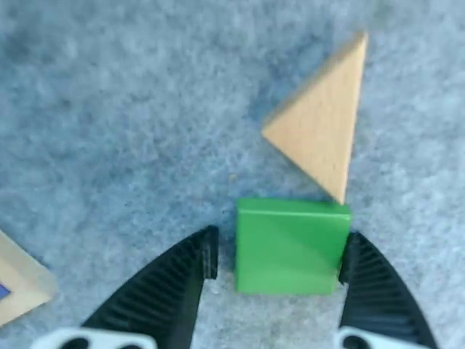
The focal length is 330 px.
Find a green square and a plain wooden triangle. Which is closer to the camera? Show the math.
Green square: pixel (290, 246), depth ≈ 10.4 cm
Plain wooden triangle: pixel (323, 127), depth ≈ 7.9 cm
Depths: 7.9 < 10.4
Closer: plain wooden triangle
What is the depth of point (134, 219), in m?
0.11
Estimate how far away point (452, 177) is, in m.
0.10
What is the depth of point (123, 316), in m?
0.08
